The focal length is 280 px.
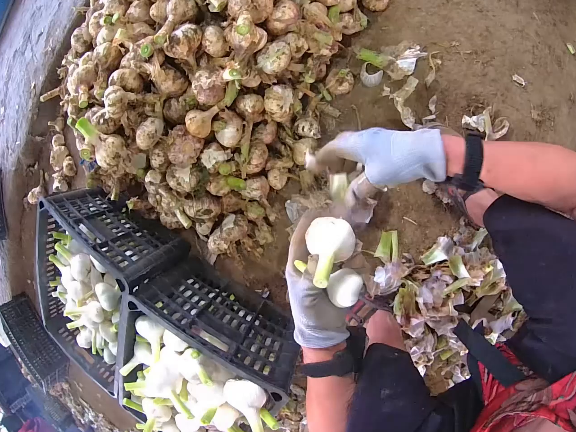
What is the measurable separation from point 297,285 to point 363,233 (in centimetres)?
25.2

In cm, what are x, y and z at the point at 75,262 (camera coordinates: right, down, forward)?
(-42.9, 10.3, 43.2)

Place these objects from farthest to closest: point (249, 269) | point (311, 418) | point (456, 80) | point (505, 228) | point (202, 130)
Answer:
1. point (249, 269)
2. point (456, 80)
3. point (202, 130)
4. point (311, 418)
5. point (505, 228)

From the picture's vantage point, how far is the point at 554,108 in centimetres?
36.6

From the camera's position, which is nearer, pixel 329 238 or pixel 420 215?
pixel 329 238

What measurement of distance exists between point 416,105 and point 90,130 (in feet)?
1.845

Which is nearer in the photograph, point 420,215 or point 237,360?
point 237,360

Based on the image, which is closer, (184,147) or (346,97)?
(184,147)

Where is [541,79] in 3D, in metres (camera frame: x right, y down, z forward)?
(0.553, -0.290, 0.360)

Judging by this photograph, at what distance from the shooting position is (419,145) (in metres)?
0.248

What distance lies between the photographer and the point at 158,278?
1.518 ft

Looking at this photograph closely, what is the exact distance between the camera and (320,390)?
298 mm

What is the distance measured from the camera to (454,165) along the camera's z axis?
24.0cm

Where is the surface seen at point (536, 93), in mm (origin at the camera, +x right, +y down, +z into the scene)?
(534, -256, 373)

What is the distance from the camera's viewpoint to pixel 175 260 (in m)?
0.535

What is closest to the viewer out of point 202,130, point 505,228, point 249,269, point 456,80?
point 505,228

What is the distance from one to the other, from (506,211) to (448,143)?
0.118 metres

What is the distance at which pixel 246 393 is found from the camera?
1.137 ft

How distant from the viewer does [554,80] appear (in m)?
0.349

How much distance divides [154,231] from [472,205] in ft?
2.089

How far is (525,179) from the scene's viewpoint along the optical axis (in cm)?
20.4

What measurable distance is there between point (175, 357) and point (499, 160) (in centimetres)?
52.0

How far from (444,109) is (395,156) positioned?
0.946ft
